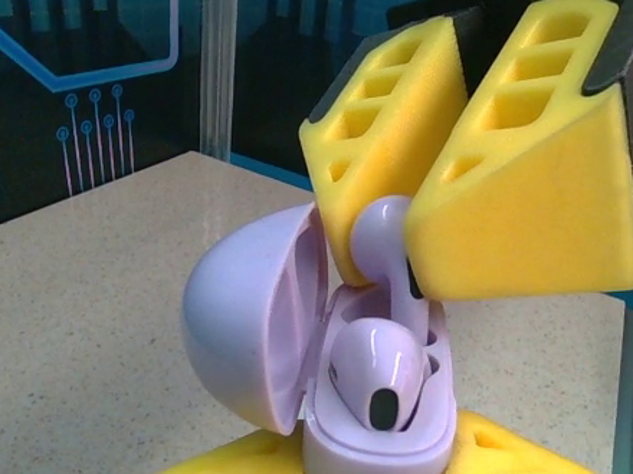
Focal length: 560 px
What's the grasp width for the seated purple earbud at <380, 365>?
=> 1.2 centimeters
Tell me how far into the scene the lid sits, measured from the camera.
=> 6.7 centimeters
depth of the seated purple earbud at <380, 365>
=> 6.8 centimeters
